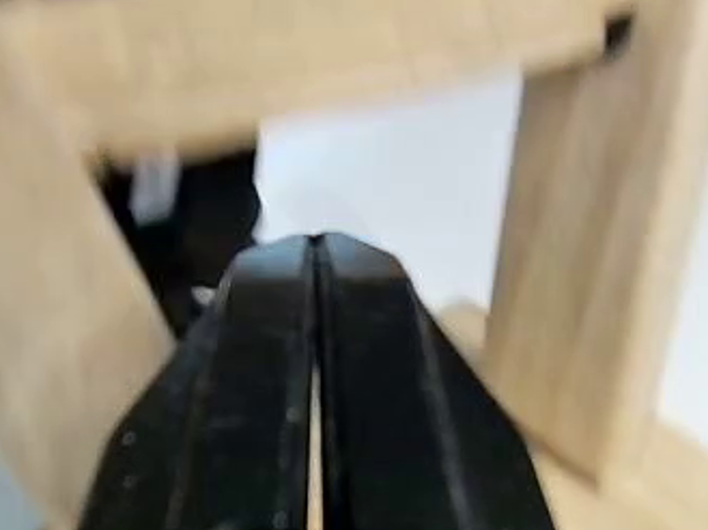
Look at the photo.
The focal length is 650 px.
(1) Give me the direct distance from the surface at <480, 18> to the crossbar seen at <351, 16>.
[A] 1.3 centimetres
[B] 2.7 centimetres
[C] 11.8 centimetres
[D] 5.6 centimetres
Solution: B
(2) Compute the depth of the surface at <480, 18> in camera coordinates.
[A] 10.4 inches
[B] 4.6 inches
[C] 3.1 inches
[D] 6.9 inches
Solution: B
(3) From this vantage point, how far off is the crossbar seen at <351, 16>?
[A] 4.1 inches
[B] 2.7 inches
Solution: A
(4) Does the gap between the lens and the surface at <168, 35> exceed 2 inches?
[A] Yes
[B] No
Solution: A
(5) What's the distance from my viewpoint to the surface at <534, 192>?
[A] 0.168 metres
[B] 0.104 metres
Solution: A
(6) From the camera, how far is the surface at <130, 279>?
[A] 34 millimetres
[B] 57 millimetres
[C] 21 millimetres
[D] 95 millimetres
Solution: D
